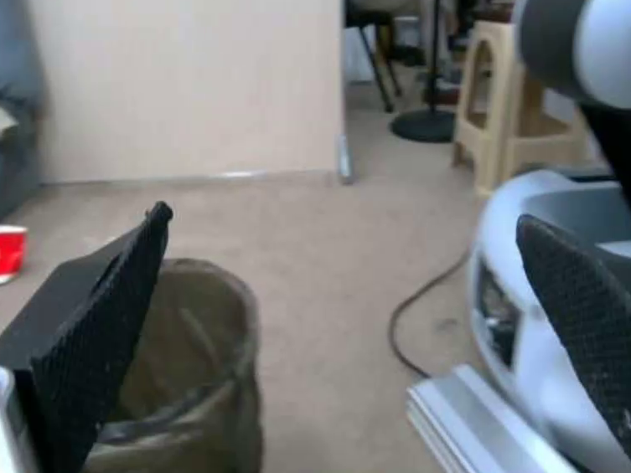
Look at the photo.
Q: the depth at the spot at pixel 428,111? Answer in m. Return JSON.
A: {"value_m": 2.08}
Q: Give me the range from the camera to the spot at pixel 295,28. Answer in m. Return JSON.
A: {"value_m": 1.43}
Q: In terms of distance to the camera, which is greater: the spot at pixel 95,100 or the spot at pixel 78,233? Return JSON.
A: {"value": "spot at pixel 95,100"}
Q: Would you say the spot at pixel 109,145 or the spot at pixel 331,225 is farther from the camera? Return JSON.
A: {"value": "spot at pixel 109,145"}
